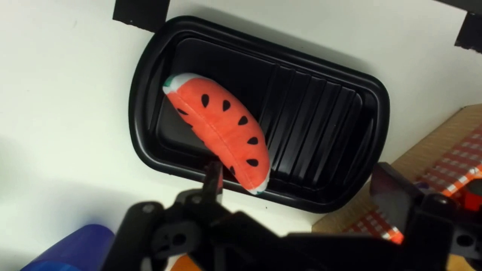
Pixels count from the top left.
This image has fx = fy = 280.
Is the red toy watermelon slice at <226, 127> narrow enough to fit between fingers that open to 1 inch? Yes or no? no
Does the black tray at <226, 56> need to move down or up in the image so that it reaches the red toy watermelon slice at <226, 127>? down
